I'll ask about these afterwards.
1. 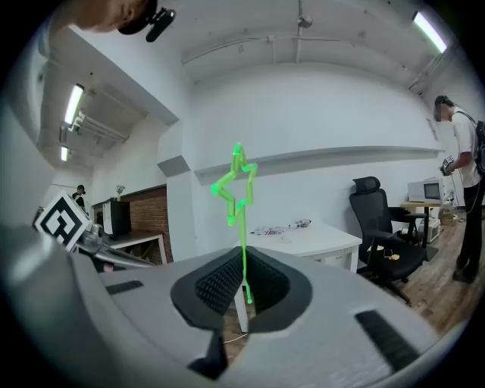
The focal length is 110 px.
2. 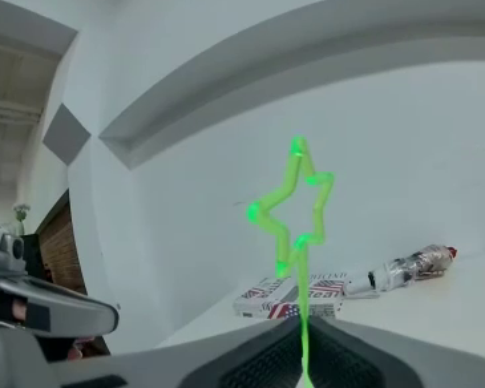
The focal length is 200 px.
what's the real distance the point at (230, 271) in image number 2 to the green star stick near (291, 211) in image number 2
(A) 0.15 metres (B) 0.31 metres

B

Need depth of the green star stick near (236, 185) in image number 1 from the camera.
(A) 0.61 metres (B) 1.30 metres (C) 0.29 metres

B

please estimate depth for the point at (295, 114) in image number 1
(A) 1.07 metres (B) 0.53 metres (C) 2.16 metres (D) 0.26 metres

A

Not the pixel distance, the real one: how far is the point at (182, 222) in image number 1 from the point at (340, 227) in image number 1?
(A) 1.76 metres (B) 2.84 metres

A

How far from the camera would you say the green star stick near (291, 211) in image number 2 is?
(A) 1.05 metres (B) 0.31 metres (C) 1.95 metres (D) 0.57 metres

D

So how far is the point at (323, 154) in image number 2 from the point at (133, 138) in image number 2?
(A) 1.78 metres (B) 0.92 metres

B

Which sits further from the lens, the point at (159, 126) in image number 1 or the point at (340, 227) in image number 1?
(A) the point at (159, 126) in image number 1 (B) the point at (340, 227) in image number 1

A

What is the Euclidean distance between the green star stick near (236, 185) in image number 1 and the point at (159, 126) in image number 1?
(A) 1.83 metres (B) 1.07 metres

A

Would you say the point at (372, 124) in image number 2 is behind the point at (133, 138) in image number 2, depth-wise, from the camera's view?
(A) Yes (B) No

B

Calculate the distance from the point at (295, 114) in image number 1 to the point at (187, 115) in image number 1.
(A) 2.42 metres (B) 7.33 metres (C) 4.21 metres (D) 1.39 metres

D

